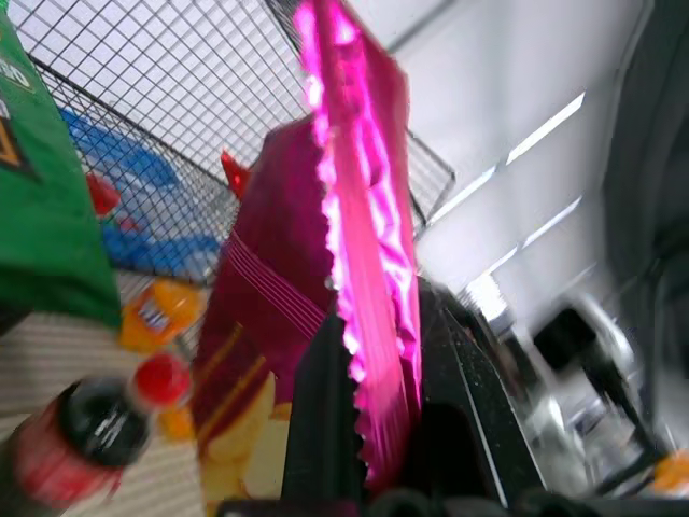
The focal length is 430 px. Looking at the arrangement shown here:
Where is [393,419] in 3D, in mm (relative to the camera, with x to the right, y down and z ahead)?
(7, 23, 62)

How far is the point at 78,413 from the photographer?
23.0 centimetres

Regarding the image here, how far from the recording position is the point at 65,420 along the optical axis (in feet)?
0.748

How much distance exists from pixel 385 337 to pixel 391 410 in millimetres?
11

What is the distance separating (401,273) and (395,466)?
0.029m

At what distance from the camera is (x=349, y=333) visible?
5.9 centimetres

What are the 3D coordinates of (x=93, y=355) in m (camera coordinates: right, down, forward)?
(-0.254, 0.098, 0.427)

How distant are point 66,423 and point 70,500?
1.98 inches

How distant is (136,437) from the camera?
0.248m

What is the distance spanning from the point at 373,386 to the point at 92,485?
25.7 cm

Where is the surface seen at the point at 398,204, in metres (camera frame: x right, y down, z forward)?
(0.009, -0.009, 0.069)

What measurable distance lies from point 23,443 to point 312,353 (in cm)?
24.9

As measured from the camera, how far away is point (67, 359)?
0.399 m

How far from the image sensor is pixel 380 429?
60mm

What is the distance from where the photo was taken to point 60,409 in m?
0.232

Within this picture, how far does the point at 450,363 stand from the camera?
69mm

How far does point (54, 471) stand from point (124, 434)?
37mm

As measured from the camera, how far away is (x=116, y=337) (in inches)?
18.52
